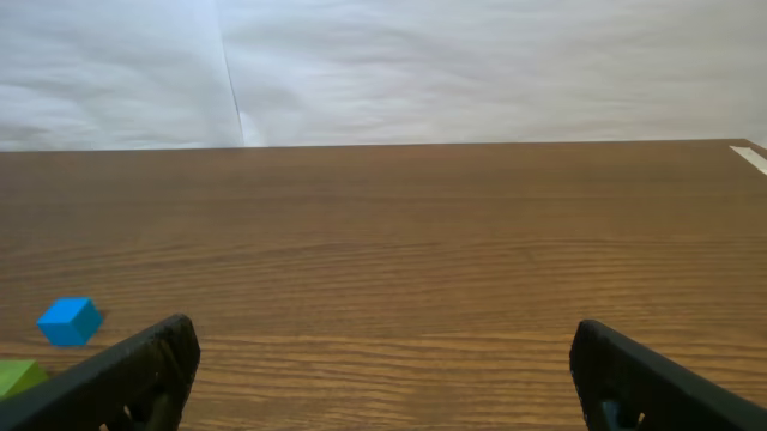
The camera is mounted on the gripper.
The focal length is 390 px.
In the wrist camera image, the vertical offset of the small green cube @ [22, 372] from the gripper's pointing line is 13.8 cm down.
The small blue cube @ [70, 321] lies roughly 31.6 cm from the fingertips.
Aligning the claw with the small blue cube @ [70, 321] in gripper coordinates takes 24.3 cm left and 13.7 cm down.
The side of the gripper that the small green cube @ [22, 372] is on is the left.
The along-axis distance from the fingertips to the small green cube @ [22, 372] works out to 10.1 cm.
